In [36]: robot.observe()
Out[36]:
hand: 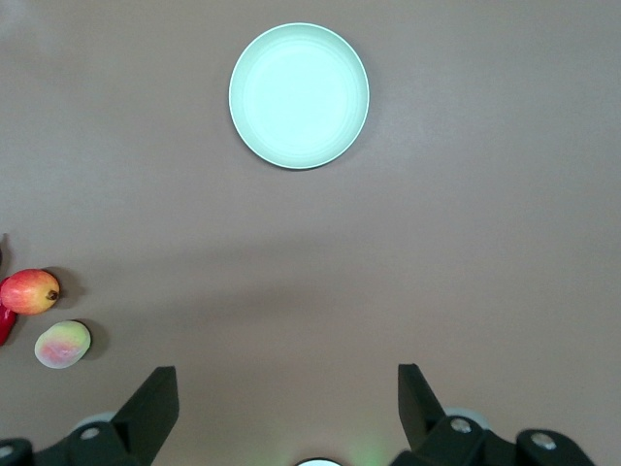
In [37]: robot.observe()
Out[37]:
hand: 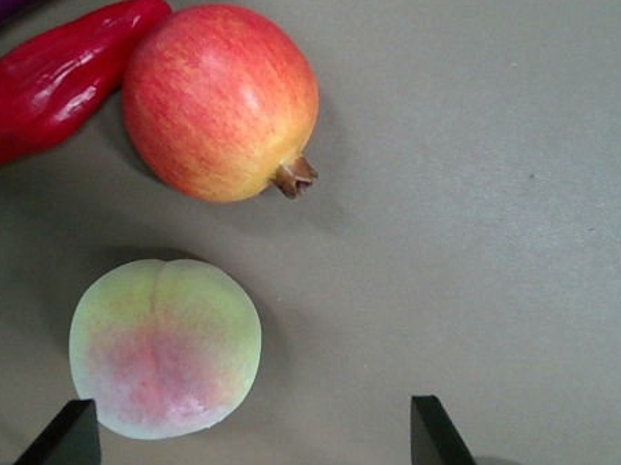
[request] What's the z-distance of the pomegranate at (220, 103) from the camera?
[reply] The z-distance from the camera to the pomegranate at (220, 103) is 7.2 inches.
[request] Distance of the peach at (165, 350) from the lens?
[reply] Looking through the camera, the peach at (165, 350) is about 7.8 inches away.
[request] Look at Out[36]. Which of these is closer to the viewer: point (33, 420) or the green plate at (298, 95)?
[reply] For point (33, 420) versus the green plate at (298, 95), closer to the camera is the green plate at (298, 95).
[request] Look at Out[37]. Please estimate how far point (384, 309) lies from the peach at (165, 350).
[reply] The vector from point (384, 309) to the peach at (165, 350) has a length of 4.3 inches.
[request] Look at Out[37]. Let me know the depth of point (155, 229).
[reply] Along the camera's viewing axis, point (155, 229) is 10.1 inches out.
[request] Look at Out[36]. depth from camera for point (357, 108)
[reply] The distance between the lens and point (357, 108) is 23.8 inches.
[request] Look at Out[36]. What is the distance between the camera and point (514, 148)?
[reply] Looking through the camera, point (514, 148) is about 24.3 inches away.
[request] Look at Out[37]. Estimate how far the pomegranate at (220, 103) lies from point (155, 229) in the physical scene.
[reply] The estimated distance from the pomegranate at (220, 103) to point (155, 229) is 3.8 inches.
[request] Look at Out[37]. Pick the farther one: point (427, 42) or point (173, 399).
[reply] Of the two, point (427, 42) and point (173, 399), the farther is point (427, 42).
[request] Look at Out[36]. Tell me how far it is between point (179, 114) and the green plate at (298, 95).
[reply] The real-world distance between point (179, 114) and the green plate at (298, 95) is approximately 8.0 inches.
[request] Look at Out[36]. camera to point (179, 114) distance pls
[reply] The camera is separated from point (179, 114) by 24.6 inches.
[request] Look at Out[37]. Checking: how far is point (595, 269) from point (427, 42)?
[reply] Measured point to point, point (595, 269) and point (427, 42) are 5.3 inches apart.
